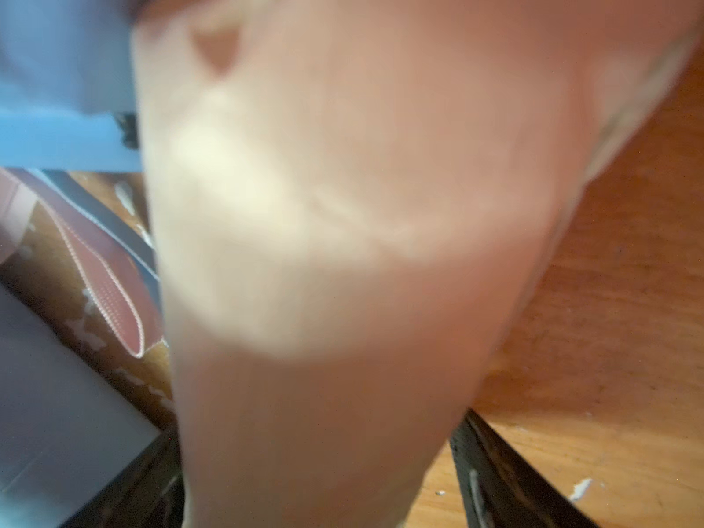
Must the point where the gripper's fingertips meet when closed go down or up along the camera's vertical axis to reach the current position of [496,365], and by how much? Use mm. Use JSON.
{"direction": "up", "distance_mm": 19}

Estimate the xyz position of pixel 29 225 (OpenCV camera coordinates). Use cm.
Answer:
(-10.9, -1.2, 9.1)

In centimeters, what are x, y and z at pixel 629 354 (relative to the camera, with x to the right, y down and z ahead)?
(7.9, 2.4, 9.1)

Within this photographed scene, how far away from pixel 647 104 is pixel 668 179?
17 millimetres

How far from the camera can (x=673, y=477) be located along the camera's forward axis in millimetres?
108

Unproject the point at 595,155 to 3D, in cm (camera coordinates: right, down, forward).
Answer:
(5.5, -2.3, 7.1)

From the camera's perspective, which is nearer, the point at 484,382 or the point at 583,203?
the point at 583,203

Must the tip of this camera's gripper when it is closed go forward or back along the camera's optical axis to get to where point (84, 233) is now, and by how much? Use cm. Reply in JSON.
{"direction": "back", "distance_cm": 2.3}

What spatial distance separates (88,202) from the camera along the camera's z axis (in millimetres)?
74

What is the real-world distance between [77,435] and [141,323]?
0.154ft

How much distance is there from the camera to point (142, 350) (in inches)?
3.34

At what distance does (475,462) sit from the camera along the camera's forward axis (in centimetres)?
9.3

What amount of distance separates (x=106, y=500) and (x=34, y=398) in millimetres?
57

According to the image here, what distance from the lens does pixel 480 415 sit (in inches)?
4.14

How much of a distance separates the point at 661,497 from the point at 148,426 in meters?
0.185

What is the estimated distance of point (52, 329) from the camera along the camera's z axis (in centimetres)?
10.8

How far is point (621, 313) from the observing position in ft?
0.285

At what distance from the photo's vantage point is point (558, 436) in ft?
0.347

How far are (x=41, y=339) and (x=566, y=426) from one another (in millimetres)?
181

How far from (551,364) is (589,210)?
0.145ft

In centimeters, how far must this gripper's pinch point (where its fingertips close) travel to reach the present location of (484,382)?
5.1

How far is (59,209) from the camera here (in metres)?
0.070

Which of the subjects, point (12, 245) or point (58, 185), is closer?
point (58, 185)

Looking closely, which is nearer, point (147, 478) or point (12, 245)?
point (147, 478)

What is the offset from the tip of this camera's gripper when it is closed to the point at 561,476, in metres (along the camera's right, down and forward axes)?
(0.081, 0.022, 0.017)
